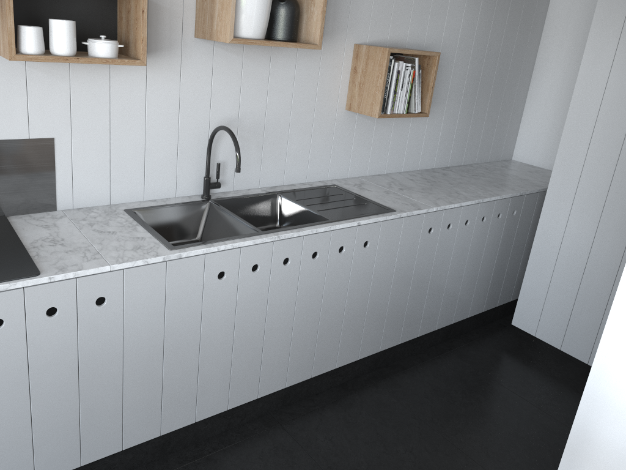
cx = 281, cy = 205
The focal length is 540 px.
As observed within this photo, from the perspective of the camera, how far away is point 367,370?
9.27 feet

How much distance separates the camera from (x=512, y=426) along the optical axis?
2.54 meters

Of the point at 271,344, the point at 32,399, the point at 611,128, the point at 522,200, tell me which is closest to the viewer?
the point at 32,399

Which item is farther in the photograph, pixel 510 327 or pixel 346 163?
pixel 510 327

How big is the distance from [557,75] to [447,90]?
0.96 meters

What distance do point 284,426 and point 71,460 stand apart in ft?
2.96

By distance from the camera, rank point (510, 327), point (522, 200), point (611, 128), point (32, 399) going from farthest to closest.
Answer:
point (510, 327) > point (522, 200) > point (611, 128) > point (32, 399)

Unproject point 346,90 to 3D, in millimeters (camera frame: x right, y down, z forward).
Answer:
(342, -613, 2881)

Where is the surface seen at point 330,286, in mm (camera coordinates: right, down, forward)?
(220, 360, 2431)

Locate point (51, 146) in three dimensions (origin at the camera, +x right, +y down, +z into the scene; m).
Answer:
(-0.89, -0.23, 2.08)

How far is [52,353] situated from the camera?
1733mm

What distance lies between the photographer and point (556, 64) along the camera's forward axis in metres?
3.73

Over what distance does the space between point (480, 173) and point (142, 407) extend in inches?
101

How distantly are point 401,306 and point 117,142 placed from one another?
163cm

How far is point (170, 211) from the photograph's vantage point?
2.35m

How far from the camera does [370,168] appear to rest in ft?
10.5

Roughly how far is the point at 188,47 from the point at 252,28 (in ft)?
1.02

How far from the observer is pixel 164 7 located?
7.11ft

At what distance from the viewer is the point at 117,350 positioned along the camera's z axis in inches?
73.8

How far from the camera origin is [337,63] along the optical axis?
2.79 meters

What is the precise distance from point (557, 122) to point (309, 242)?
2.46 meters

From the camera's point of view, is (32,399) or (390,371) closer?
(32,399)
